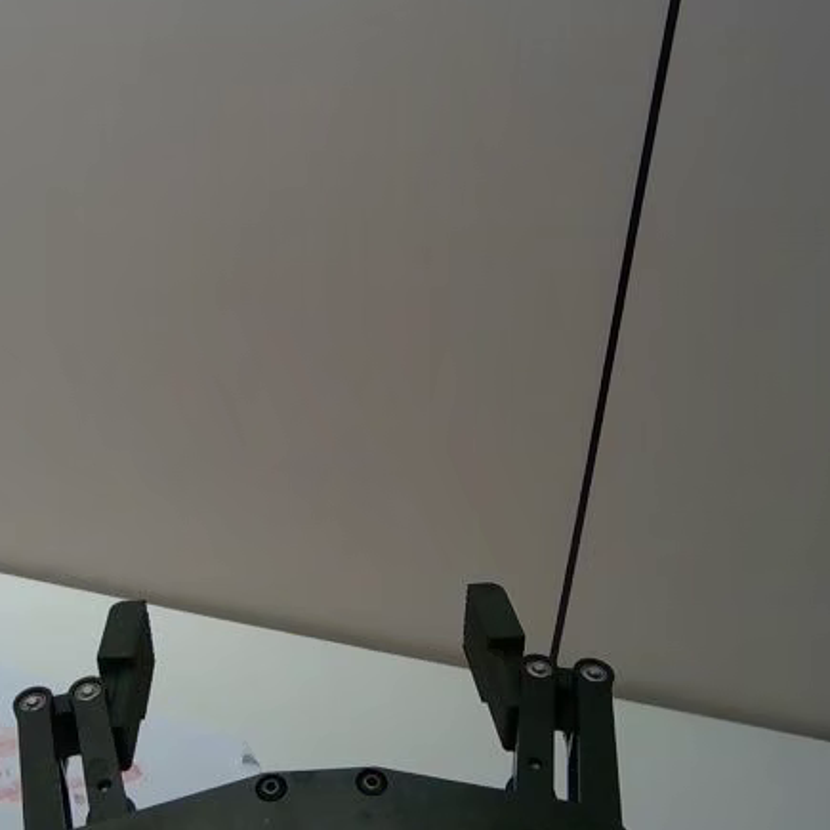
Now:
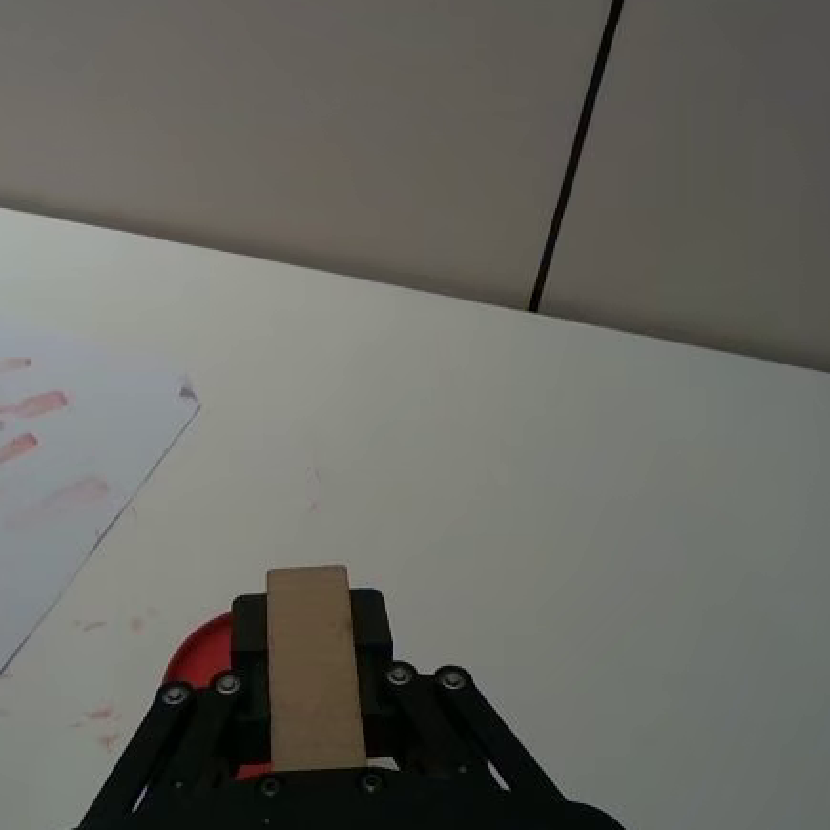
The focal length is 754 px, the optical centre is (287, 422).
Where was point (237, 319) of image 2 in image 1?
[282, 683]
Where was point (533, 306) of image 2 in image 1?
hidden
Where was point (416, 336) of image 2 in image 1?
[441, 694]
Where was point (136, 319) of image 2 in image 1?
[192, 686]
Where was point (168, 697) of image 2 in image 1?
on the gripper
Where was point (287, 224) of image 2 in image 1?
[317, 594]
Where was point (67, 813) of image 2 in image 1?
out of view
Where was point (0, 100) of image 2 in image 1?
[75, 495]
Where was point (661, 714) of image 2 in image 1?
out of view
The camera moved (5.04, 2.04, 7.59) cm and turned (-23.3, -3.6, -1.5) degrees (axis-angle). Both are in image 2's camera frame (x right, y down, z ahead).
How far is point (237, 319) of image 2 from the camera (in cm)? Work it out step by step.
Same point in image 1: (282, 683)
Lens distortion: small
Corrected for the turn = (282, 683) rotated by (23.3, 3.6, 1.5) degrees = (327, 367)
Disparity in x = 327 - 237 = 90 px
Pixels from centre = 327 - 287 = 40 px
Depth = (focal length · move right - pixels from centre · move ahead) / disparity = (754 · 5.04 - 40 · 7.59) / 90 = (3800.16 - 303.6) / 90 = 3496.56 / 90 = 38.9 cm
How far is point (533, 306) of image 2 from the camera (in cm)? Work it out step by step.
Same point in image 1: hidden, so can't triangulate
Estimated depth ≈ 40.1 cm
